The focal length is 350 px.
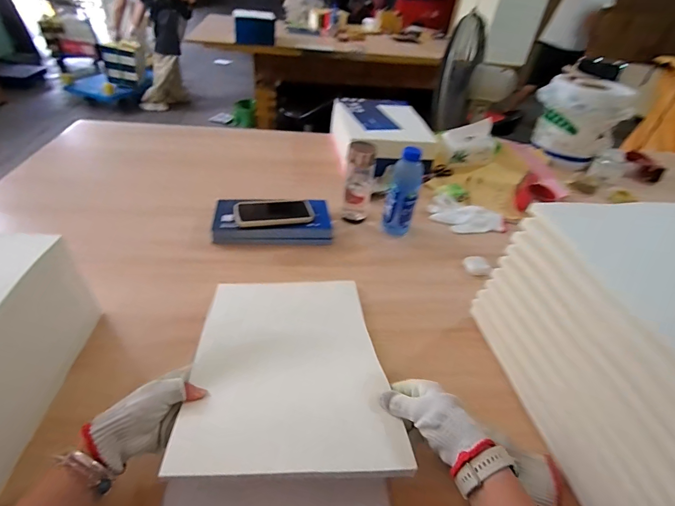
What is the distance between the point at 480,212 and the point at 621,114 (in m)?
0.621

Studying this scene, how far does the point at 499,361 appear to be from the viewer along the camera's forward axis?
561 millimetres

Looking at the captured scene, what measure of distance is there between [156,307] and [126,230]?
0.223m

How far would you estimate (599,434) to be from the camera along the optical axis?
0.398 metres

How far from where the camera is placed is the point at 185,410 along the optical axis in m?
0.393

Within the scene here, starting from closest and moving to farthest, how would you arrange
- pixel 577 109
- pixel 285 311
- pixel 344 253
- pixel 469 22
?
pixel 285 311 < pixel 344 253 < pixel 577 109 < pixel 469 22

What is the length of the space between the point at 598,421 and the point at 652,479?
6.4 cm

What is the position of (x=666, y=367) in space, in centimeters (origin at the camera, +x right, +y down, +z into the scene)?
(31.7, 11.0, 33.8)

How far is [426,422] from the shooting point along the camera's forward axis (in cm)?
39.5

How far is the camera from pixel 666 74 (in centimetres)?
192.3

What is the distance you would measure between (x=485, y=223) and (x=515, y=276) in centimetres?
38.2

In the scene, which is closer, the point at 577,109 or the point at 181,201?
the point at 181,201

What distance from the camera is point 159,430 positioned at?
0.391 m

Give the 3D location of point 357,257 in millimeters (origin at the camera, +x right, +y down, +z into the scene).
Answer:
(45, 11, 795)

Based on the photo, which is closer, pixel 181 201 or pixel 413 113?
pixel 181 201

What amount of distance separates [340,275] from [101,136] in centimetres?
83.8

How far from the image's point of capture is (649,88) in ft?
6.623

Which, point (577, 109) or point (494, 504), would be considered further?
point (577, 109)

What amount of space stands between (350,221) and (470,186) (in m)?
0.420

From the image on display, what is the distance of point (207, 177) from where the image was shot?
0.940 m

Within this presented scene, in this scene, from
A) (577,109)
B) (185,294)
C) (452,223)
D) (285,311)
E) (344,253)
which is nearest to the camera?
(285,311)

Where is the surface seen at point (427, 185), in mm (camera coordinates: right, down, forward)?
(269, -202, 1046)

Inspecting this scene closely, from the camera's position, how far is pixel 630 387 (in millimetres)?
369
